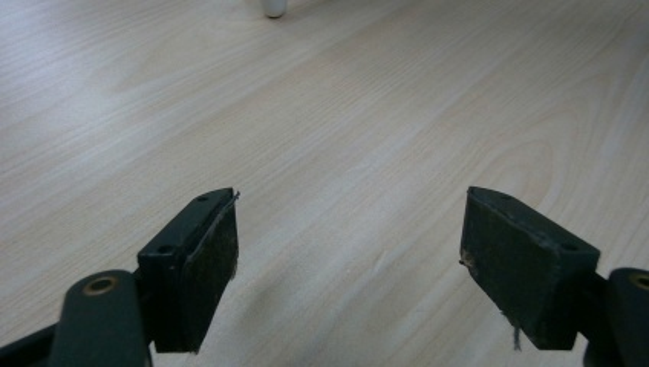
Estimate depth: the surface at x=544, y=344. I need it in inches.
=> 2.7
Taking depth into account, what's the distance between the surface at x=323, y=274 and the surface at x=593, y=20? I need it in inches.
=> 10.4
What's the camera's distance to the surface at x=184, y=265? I need it in inches.
=> 2.7
how far away is the surface at x=215, y=75 from the surface at x=184, y=265
I need it in inches.
=> 6.0
how far is it the surface at x=270, y=219 to the surface at x=544, y=344
I need it in inches.
=> 4.0
camera to the surface at x=215, y=75 distance pls
I need it in inches.
=> 7.6
